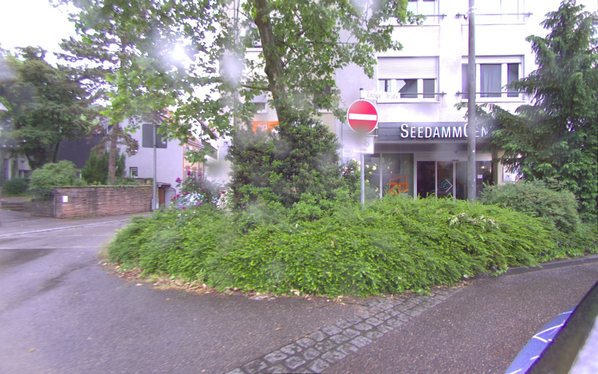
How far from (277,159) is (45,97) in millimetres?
26559

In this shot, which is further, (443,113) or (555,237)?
(443,113)

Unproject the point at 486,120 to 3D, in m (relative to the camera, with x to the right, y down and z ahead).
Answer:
(5.28, -1.68, 8.53)

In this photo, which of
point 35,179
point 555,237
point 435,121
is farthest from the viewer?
point 35,179

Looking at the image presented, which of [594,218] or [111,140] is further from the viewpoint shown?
[111,140]

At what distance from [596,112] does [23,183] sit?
35596 mm

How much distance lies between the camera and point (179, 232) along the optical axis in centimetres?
554

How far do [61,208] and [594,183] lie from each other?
930 inches

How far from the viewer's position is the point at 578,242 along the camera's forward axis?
6260mm

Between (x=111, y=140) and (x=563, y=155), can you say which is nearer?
(x=563, y=155)

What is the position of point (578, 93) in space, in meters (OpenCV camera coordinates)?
(6.15, -1.87, 6.70)

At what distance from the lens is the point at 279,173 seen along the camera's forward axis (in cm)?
699

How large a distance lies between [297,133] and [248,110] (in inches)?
41.6

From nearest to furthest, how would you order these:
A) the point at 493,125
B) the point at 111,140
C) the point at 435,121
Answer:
the point at 493,125 → the point at 435,121 → the point at 111,140

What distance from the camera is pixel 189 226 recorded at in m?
5.64

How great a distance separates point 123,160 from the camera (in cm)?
3114

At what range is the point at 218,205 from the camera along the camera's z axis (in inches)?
273

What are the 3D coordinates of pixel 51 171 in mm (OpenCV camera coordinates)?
(-15319, -699, 19433)

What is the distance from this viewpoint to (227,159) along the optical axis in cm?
672

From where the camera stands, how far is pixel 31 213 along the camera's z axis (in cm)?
1891

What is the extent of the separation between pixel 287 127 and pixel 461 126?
715cm

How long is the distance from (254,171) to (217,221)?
124 centimetres

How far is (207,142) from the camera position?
22.2ft
